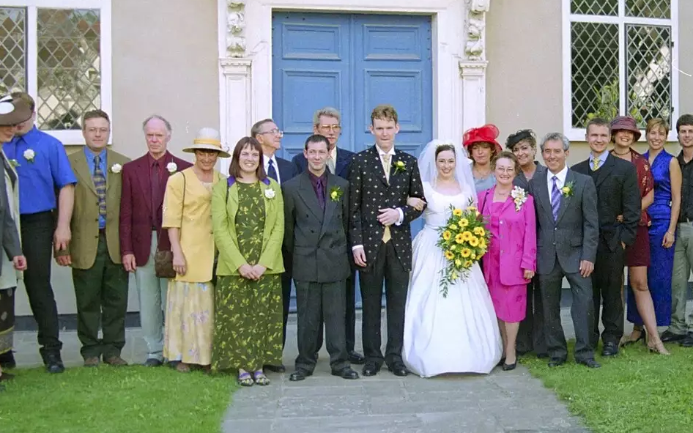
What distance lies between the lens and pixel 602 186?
8085 mm

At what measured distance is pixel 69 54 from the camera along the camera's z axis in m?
9.97

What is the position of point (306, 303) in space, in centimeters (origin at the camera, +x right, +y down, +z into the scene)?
(-30, 65, 772)

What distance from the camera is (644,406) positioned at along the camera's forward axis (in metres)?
6.36

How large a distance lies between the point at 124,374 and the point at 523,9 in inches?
227

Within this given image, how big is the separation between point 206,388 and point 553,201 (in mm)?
3039

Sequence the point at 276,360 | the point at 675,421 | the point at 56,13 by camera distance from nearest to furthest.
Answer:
1. the point at 675,421
2. the point at 276,360
3. the point at 56,13

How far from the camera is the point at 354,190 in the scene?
7844mm

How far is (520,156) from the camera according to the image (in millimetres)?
8225

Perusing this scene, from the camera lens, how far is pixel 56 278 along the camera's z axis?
10.0 m

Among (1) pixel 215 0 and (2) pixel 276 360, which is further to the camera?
(1) pixel 215 0

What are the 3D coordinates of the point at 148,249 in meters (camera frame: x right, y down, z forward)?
(-1.53, 0.25, 8.04)

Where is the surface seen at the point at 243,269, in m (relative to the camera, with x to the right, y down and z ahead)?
(-0.75, 0.39, 7.56)

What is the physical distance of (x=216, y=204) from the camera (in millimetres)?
7627

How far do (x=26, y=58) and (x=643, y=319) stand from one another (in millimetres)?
6154

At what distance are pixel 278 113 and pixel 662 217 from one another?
3967 mm

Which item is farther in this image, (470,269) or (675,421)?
(470,269)

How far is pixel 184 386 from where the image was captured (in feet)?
23.6

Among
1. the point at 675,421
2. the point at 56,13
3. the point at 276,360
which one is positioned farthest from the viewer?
the point at 56,13

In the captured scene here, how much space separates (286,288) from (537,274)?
2001 millimetres

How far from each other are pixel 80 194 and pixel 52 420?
2.25 meters

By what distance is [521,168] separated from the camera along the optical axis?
8.30m

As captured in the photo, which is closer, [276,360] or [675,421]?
[675,421]
